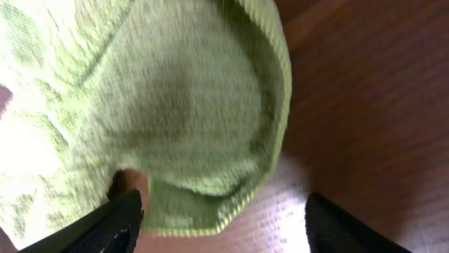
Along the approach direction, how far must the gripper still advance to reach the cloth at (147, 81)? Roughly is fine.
1 inch along the approach axis.
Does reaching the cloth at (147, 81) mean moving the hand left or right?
Left!
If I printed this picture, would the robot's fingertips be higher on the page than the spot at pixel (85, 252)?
Yes.
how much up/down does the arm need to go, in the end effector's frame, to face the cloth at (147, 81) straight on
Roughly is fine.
Offset is 2 inches up.
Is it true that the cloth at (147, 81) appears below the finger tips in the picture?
No.
